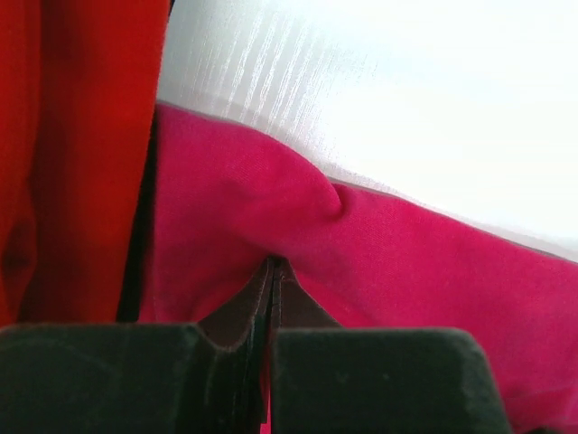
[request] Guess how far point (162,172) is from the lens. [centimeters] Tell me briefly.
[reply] Point (162,172) sits 11.7 centimeters from the camera.
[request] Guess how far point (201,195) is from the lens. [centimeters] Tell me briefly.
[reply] Point (201,195) sits 12.2 centimeters from the camera.
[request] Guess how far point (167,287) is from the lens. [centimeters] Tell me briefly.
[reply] Point (167,287) sits 13.2 centimeters from the camera.
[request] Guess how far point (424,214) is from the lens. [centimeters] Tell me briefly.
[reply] Point (424,214) sits 14.9 centimeters from the camera.
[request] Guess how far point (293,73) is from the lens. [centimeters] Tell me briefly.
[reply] Point (293,73) sits 12.7 centimeters from the camera.
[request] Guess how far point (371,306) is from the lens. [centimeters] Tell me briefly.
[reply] Point (371,306) sits 15.5 centimeters from the camera.
